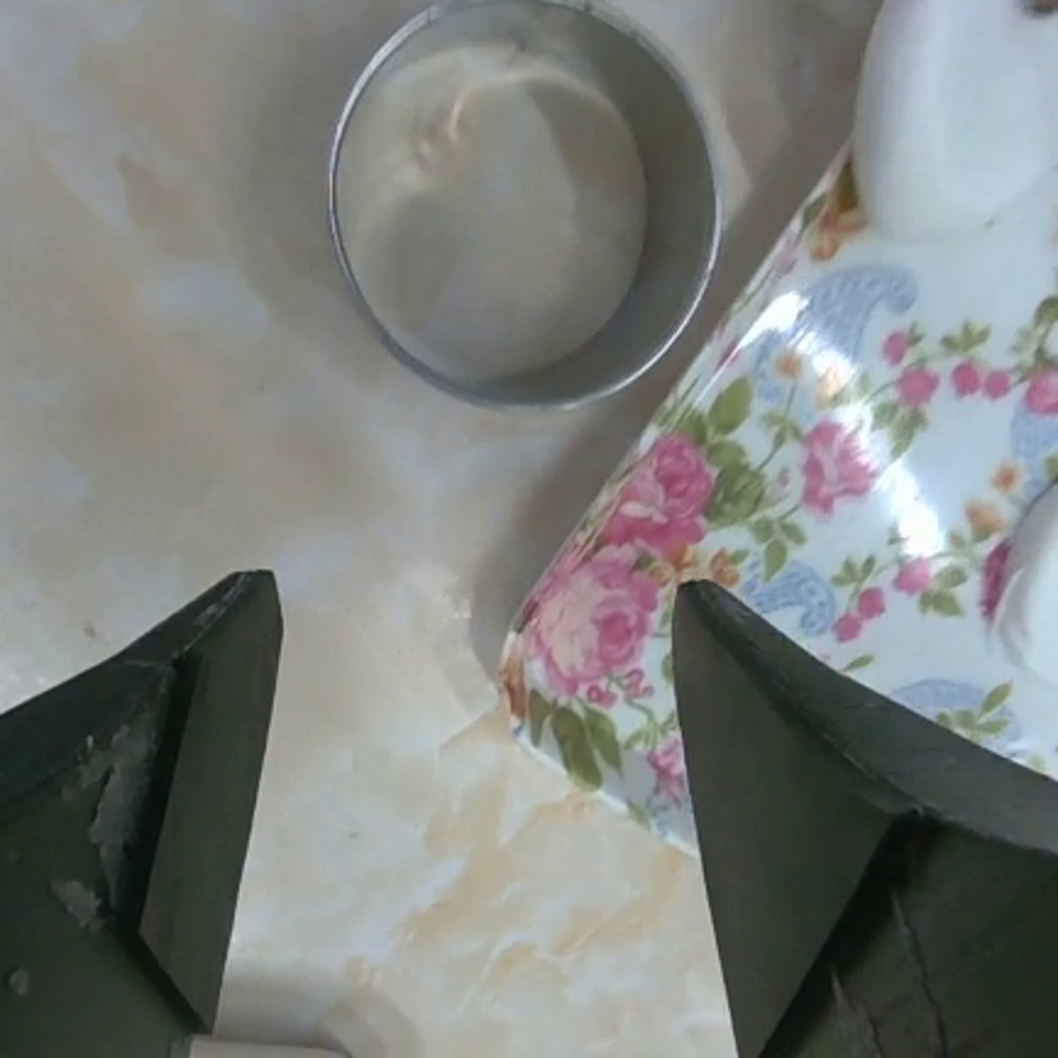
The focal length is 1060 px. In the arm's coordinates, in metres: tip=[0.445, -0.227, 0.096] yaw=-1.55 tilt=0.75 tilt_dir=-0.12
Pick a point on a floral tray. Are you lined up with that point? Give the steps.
Floral tray: at (919, 372)
Where the gripper would land if lowered straight down: (421, 519)
Gap right in the picture ~ 0.108 m
Gap up in the picture ~ 0.031 m
Picture right, in the arm's axes = (cos(yaw), sin(yaw)) = (cos(-1.55), sin(-1.55)) = (0.021, -1.000)
Picture up, in the arm's axes = (-sin(yaw), cos(yaw)) = (1.000, 0.021)
Move = gap right * picture right + gap up * picture up = 0.108 * (0.021, -1.000) + 0.031 * (1.000, 0.021) = (0.033, -0.107) m
Target = tip + move = (0.445, -0.227) + (0.033, -0.107) = (0.478, -0.334) m
Length of the move = sqrt(0.033**2 + (-0.107)**2) = 0.112 m
Lined up (within 0.02 m)? 0.112 >= 0.02, so no
